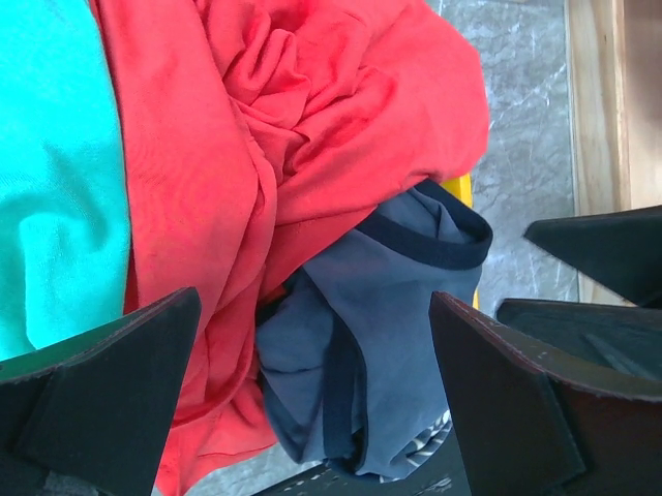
Compared with the red garment at (279, 116), the jaws are further to the right in the image.
In the image, the sideways direction toward the navy cloth at (355, 398) for the gripper is right.
Vertical direction in the photo, the red garment at (279, 116) to the navy cloth at (355, 398): down.
